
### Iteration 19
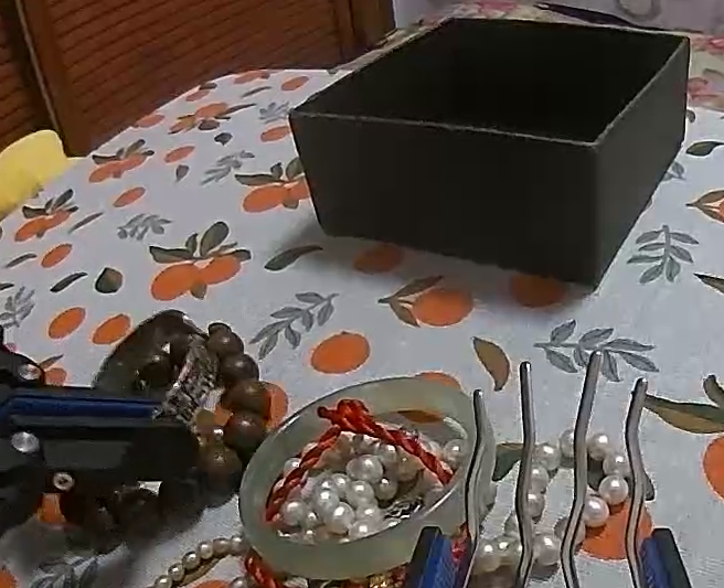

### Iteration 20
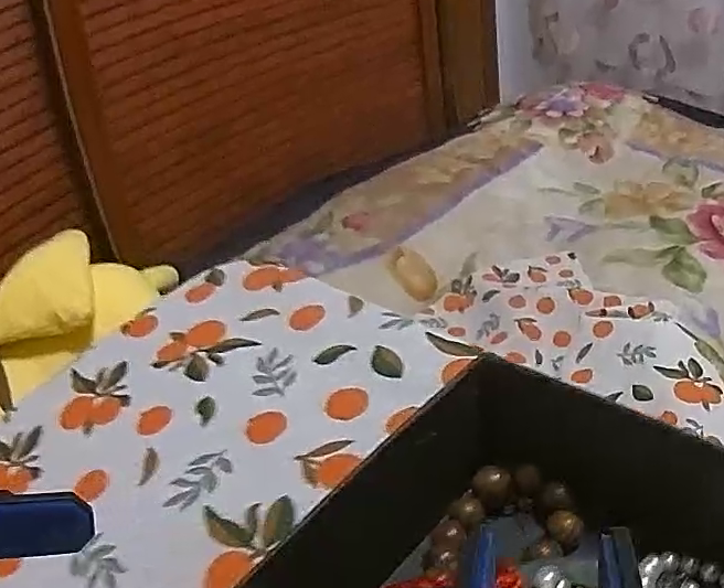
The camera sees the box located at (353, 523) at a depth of 206 millimeters.
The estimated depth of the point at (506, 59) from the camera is 2256 millimeters.
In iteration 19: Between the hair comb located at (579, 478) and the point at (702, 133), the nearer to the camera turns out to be the hair comb located at (579, 478).
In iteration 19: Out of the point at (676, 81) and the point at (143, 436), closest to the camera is the point at (143, 436).
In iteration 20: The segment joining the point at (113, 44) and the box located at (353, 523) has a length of 834 millimeters.
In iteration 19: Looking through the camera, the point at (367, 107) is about 303 millimeters away.
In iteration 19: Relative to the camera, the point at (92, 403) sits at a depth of 175 millimeters.
